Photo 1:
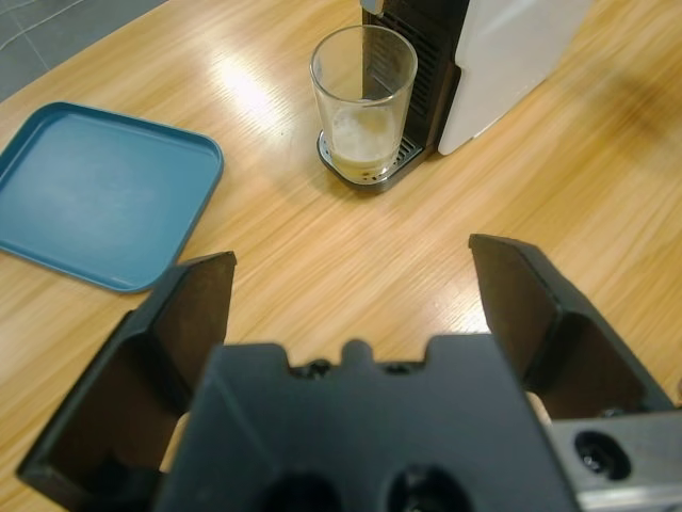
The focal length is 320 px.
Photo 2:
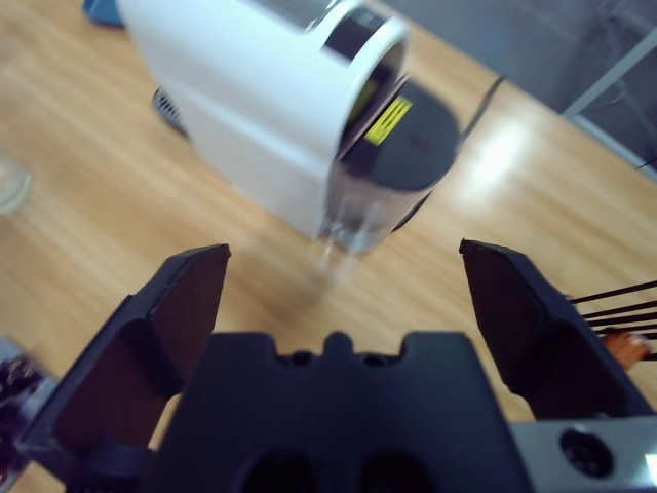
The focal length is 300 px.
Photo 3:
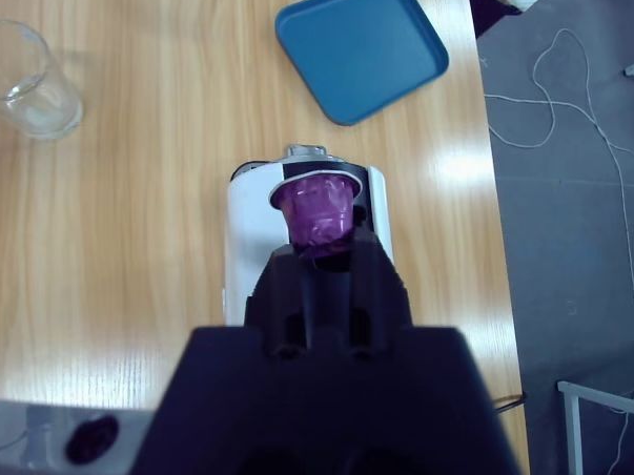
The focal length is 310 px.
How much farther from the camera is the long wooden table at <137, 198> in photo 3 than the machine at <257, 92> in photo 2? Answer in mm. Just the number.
132

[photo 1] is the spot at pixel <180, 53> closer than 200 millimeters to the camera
No.

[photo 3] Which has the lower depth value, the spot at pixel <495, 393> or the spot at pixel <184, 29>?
spot at pixel <184, 29>

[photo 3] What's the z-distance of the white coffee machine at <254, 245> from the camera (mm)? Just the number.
174

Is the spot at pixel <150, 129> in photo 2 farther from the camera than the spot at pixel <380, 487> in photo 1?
Yes.

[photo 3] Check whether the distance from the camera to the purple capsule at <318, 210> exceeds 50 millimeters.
Yes.

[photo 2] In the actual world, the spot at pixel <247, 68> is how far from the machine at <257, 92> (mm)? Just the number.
15

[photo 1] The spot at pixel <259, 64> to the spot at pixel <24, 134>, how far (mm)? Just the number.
265

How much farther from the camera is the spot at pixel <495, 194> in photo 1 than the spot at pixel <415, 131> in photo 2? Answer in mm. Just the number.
71

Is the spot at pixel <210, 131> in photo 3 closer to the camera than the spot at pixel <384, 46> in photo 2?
No.

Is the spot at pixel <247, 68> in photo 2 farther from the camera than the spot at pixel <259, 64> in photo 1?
No.

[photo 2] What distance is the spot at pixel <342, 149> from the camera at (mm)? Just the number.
215

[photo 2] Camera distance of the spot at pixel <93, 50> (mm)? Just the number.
401

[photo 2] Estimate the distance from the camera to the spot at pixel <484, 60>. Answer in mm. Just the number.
1578

